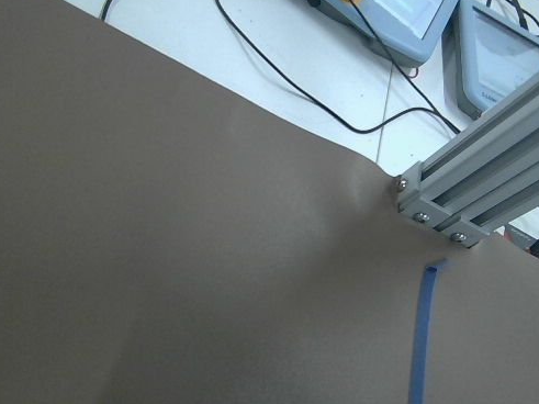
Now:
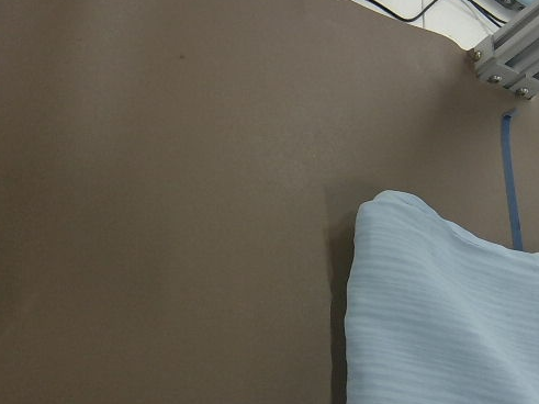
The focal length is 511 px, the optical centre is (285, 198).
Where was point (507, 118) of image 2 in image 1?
[432, 270]
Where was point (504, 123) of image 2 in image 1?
[426, 277]
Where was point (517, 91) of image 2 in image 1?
[452, 236]
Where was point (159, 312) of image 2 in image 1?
out of view
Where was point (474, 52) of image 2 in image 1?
[400, 180]
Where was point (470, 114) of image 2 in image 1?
[380, 259]
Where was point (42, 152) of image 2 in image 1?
out of view
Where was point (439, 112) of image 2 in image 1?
[334, 252]
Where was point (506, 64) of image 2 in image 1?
[434, 201]
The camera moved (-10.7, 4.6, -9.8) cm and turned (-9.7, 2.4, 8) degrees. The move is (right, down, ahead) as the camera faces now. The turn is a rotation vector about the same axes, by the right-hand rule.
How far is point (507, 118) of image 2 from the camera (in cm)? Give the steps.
In image 1: (432, 270)
Lens distortion: small
With the camera's turn undone = (432, 270) rotated by (9.7, -2.4, -8) degrees = (411, 164)
Disparity in x = 411 - 507 = -96 px
Pixels from centre = 411 - 285 = 126 px
Depth = (focal length * move right - pixels from centre * move ahead) / disparity = (511 * (-10.7) - 126 * (-9.8)) / (-96) = (-5467.7 - (-1234.8)) / (-96) = -4232.9 / (-96) = 44.1 cm
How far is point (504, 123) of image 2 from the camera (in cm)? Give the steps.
In image 1: (426, 277)
Lens distortion: small
With the camera's turn undone = (426, 277) rotated by (9.7, -2.4, -8) degrees = (406, 171)
Disparity in x = 406 - 504 = -98 px
Pixels from centre = 406 - 285 = 121 px
Depth = (focal length * move right - pixels from centre * move ahead) / disparity = (511 * (-10.7) - 121 * (-9.8)) / (-98) = (-5467.7 - (-1185.8)) / (-98) = -4281.9 / (-98) = 43.7 cm
